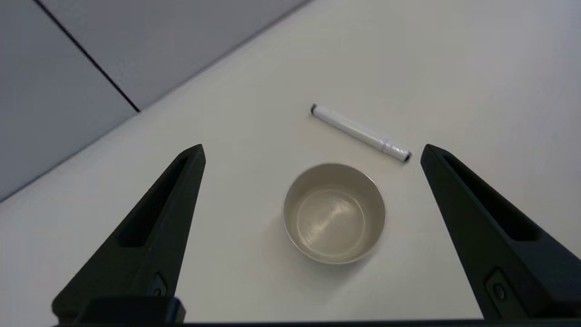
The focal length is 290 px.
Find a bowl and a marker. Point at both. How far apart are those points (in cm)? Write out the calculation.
Bowl: pixel (334, 214), depth: about 36.7 cm
Marker: pixel (361, 132), depth: about 40.7 cm
Difference across the image: about 11.5 cm
Depth difference = 40.7 - 36.7 = 4.0 cm
Straight-line distance = sqrt(difference across the image^2 + depth difference^2) = sqrt(11.5^2 + 4.0^2) = 12.2 cm
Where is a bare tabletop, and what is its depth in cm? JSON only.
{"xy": [453, 68], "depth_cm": 45.0}
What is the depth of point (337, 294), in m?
0.34
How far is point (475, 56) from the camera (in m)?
0.46
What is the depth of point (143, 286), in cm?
6.7
